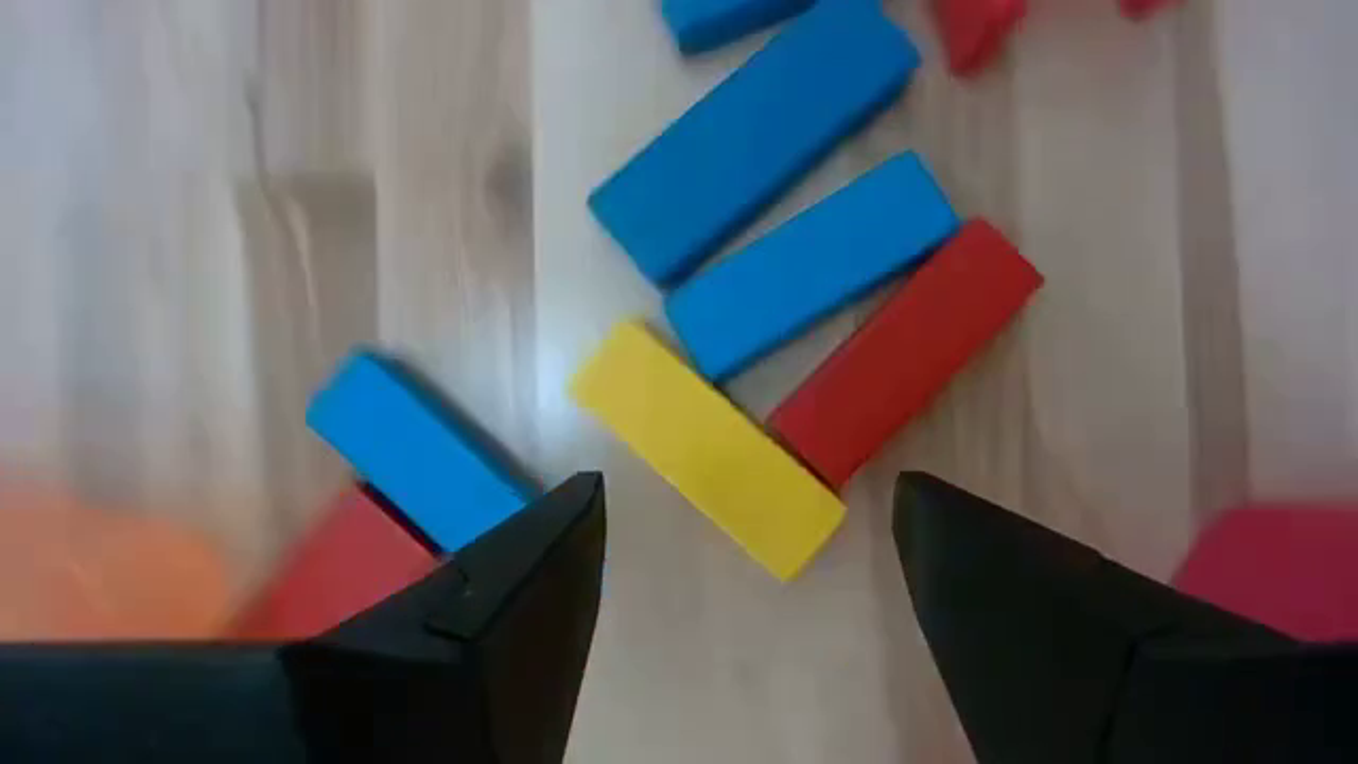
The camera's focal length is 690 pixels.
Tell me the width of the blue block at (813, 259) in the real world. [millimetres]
26 millimetres
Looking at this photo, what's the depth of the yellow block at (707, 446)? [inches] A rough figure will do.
7 inches
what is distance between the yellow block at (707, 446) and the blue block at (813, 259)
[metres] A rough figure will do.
0.05 metres
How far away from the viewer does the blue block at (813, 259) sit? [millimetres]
170 millimetres
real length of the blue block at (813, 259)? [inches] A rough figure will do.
3 inches
